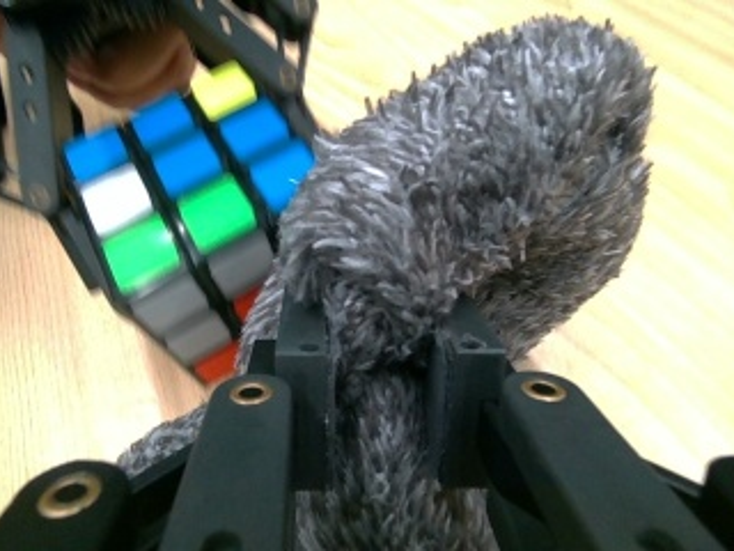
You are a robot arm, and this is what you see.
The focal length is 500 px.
Query: Using depth, how far is the surface at 698,244 from the surface at 5,386? Answer in a sentence.
Result: The straight-line distance between the surface at 698,244 and the surface at 5,386 is 29.3 centimeters.
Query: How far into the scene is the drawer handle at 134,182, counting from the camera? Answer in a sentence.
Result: This photo doesn't show any drawer handle.
Query: Locate a cube and estimate the distance from the camera (centimetres).
Result: 186,203, 11.6 centimeters
Query: Point to the grey fuzzy cloth, then give the depth in centimetres.
Result: 482,196, 8.4 centimeters
Query: The surface at 664,37 from the surface at 315,228, distance? Answer in a sentence.
Result: distance from the surface at 664,37 to the surface at 315,228 is roughly 35.2 centimeters
